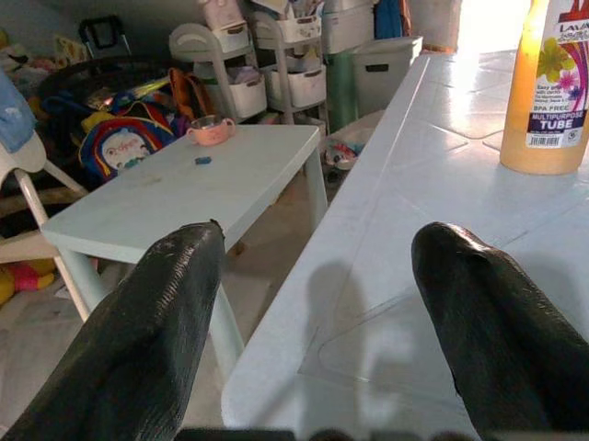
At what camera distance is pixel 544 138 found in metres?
0.255

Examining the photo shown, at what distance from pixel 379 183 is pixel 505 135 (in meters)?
0.100

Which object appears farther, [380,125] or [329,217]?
[380,125]

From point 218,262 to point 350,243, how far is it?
0.476 feet

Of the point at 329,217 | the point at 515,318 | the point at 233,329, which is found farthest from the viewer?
the point at 233,329

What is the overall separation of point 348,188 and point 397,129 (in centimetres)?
14.6

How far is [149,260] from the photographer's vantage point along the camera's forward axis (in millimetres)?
75

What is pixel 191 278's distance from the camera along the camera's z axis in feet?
0.250

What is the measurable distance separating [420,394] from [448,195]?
6.45 inches

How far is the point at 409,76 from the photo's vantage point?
60.5 cm

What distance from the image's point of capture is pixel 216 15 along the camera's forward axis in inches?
58.99

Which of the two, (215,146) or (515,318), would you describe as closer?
(515,318)

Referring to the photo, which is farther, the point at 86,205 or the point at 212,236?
the point at 86,205

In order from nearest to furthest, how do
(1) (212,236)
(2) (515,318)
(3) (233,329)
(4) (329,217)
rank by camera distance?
(2) (515,318) → (1) (212,236) → (4) (329,217) → (3) (233,329)

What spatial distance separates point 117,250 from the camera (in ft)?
2.569

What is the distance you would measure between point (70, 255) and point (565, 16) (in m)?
1.009

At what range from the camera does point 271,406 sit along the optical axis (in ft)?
0.498

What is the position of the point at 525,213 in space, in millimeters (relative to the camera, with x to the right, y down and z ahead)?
(148, -4, 240)

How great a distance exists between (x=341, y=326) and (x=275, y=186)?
76.9 cm

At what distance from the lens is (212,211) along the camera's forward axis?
849mm

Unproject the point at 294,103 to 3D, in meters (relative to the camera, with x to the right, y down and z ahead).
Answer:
(-0.010, -0.535, 1.724)

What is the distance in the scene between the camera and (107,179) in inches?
50.73

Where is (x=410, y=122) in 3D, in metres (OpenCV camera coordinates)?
(0.128, -0.108, 0.417)
